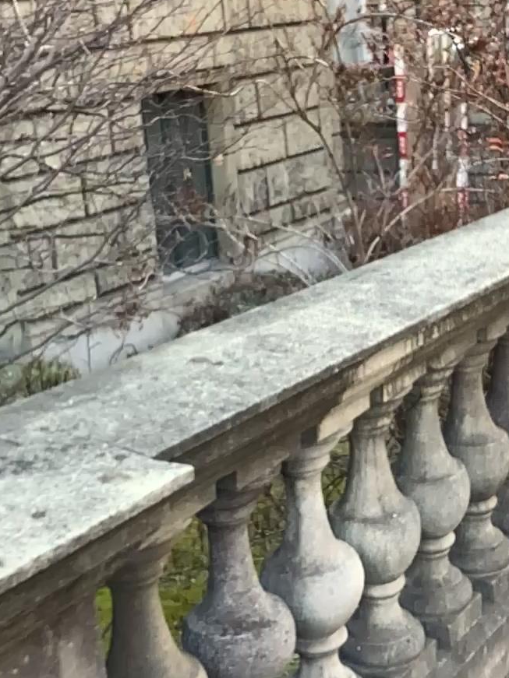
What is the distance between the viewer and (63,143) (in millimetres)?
2298

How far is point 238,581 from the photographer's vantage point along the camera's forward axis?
2154 millimetres

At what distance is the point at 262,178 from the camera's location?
315 cm

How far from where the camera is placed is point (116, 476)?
1.59m

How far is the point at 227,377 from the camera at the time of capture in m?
1.97

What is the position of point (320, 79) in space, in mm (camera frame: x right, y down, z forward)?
(179, -701, 3351)

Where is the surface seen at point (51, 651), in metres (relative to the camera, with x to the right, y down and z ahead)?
(-0.25, 0.38, 1.56)

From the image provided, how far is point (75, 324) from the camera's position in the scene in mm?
2455

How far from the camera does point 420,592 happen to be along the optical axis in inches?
109

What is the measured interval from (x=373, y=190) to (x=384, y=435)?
1698 millimetres

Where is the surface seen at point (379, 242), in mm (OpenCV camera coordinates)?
(414, -319, 4125)

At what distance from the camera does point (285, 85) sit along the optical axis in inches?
129

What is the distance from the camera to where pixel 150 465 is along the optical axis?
165 centimetres
